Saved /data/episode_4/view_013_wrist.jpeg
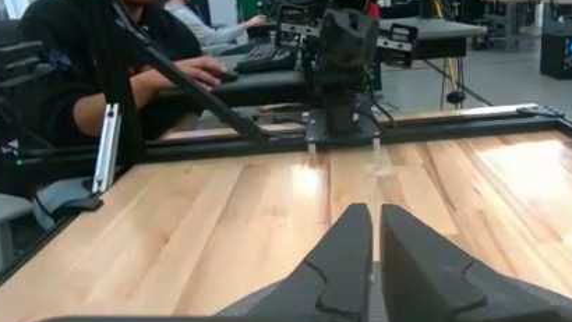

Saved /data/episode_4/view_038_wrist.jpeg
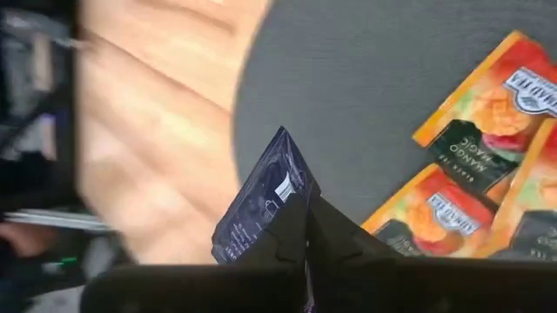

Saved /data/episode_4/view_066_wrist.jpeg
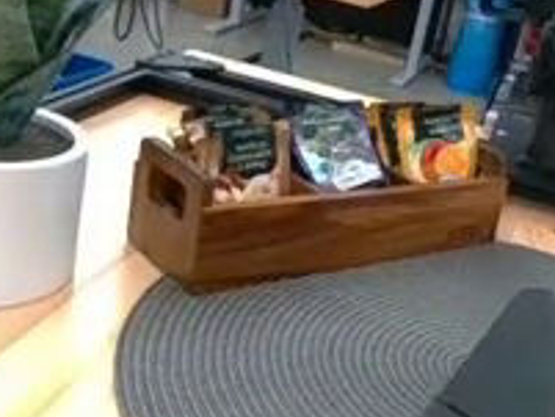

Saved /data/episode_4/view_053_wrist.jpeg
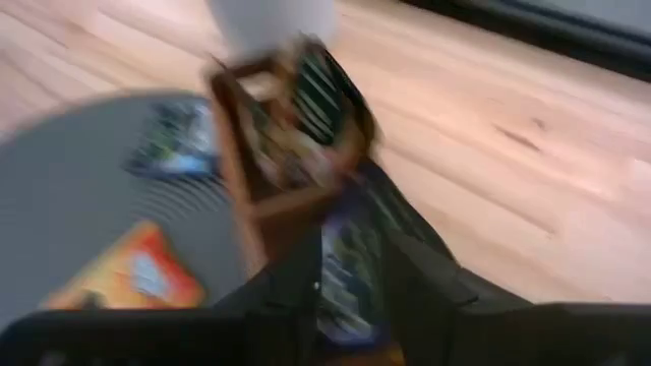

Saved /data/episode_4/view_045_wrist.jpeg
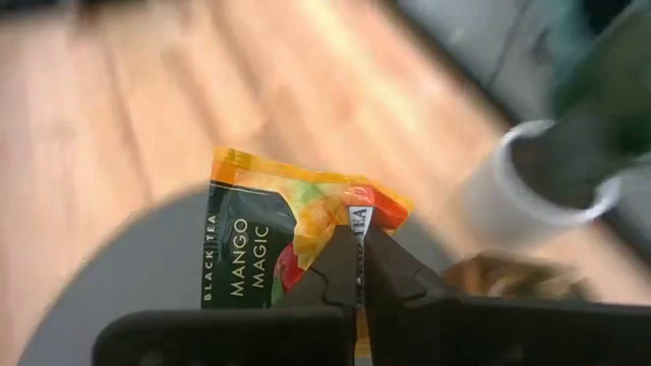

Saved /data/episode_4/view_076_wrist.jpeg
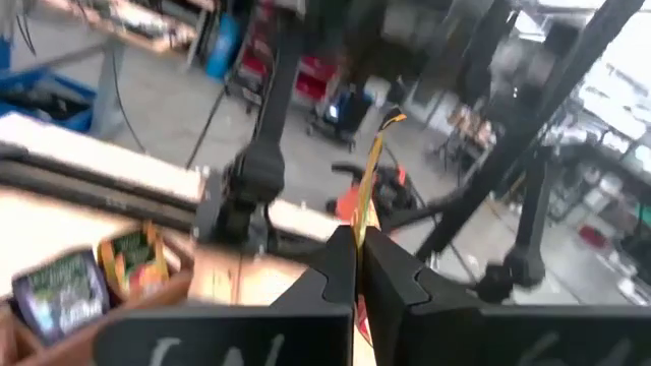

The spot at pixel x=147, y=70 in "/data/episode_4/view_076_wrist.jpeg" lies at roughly 328.9 cm from the camera.
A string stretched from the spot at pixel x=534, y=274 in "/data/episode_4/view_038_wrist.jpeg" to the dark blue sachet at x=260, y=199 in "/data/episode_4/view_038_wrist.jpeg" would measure 10.1 cm.
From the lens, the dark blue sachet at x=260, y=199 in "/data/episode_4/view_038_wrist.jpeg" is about 12.8 cm away.
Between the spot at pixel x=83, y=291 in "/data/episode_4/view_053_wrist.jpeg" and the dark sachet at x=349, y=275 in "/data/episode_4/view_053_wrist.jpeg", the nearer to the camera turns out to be the dark sachet at x=349, y=275 in "/data/episode_4/view_053_wrist.jpeg".
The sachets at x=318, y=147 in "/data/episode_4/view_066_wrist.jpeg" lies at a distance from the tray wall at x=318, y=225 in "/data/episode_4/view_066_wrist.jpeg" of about 5.6 cm.
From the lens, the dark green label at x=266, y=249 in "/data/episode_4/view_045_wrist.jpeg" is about 10.9 cm away.
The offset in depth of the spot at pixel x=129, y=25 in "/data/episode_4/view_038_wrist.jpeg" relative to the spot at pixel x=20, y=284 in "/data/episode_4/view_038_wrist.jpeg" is -23.8 cm.
